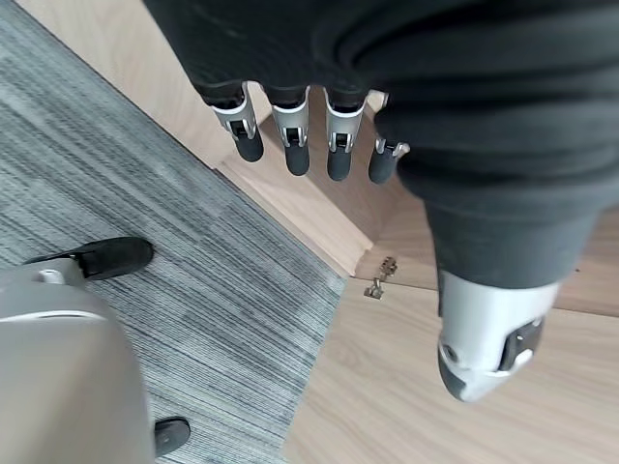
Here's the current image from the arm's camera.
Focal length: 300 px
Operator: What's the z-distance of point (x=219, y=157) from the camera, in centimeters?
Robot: 56.4 centimeters
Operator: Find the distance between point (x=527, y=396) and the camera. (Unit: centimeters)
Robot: 37.8 centimeters
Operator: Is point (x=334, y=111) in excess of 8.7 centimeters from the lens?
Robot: yes
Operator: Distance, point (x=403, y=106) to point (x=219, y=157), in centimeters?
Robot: 55.8 centimeters
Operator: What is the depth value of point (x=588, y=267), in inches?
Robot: 15.7 inches
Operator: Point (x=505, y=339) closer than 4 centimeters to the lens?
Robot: no
